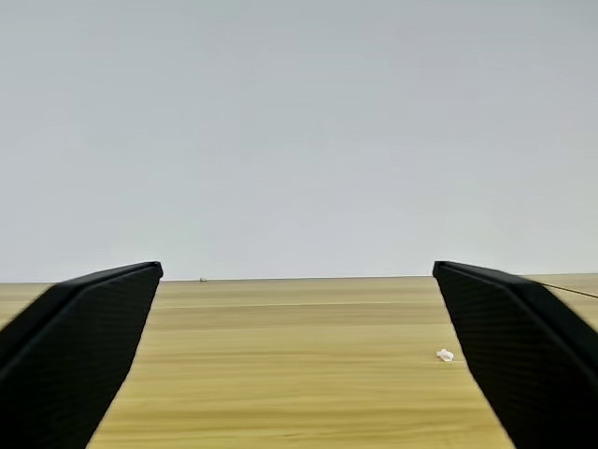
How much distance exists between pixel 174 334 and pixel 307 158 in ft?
1.382

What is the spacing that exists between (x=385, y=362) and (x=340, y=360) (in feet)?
0.164

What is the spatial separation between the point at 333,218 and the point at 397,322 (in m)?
0.283

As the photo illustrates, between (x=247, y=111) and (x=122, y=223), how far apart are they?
367 millimetres

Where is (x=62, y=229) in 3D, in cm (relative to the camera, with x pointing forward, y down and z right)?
(62.9, -2.6, -52.5)

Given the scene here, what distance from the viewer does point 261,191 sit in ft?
2.048

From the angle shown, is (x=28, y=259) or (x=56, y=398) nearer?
(x=56, y=398)

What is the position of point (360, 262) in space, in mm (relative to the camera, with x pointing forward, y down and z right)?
(662, 49, 143)

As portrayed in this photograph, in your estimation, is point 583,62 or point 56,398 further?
point 583,62

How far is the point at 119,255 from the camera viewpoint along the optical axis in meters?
0.645

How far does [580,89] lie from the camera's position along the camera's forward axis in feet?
1.905

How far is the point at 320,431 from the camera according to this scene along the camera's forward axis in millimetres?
227

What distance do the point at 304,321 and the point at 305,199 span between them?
11.35 inches

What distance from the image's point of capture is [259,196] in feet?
2.059

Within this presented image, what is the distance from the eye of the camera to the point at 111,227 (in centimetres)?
63.4

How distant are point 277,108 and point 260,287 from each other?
14.97 inches

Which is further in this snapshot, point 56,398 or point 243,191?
point 243,191

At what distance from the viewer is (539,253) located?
0.665 meters

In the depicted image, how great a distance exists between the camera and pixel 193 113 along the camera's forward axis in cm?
59.0

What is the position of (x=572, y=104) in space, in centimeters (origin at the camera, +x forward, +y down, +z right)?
(58.8, -28.9, 57.7)

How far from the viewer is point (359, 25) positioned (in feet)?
1.836
